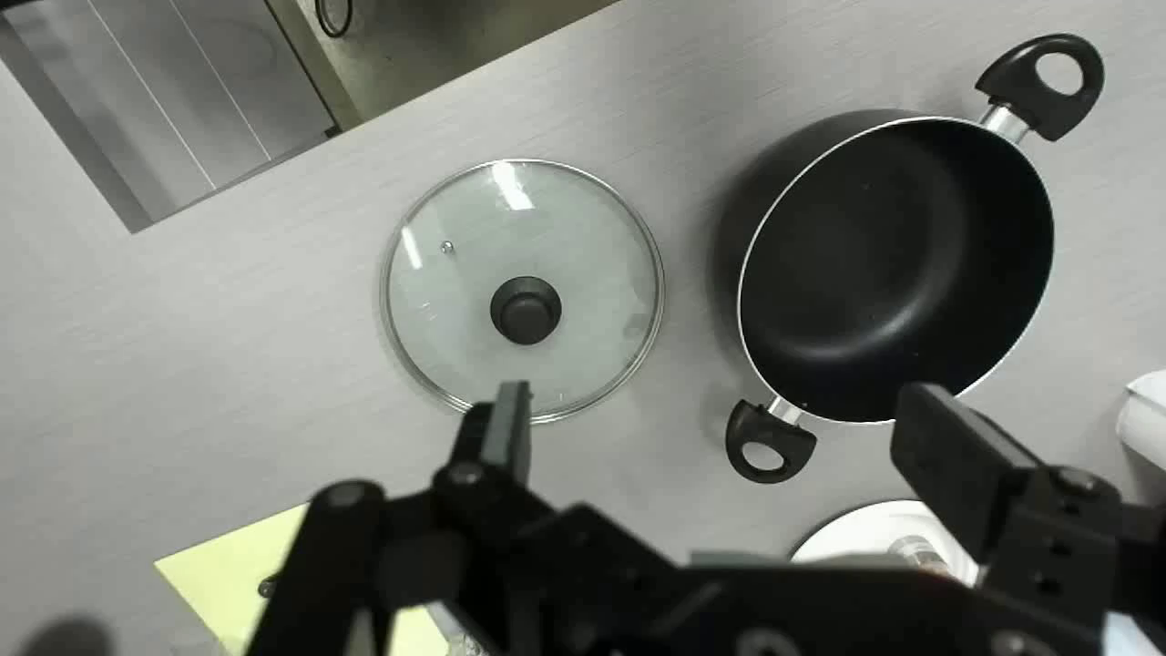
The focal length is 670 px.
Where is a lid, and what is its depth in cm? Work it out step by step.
Pixel: (598, 297)
Edge pixels: (386, 264), (661, 313)
Span in the image = √((661 - 386)² + (313 - 264)²) = 279 px
Real span ≈ 24.7 cm
Depth = focal length × real span / span in the image = 670 × 24.7 / 279 = 59.3 cm
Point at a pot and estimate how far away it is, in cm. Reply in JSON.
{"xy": [892, 263], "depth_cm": 60.7}
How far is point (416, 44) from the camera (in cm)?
144.4
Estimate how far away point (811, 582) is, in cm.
9.4
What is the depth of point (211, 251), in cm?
56.2
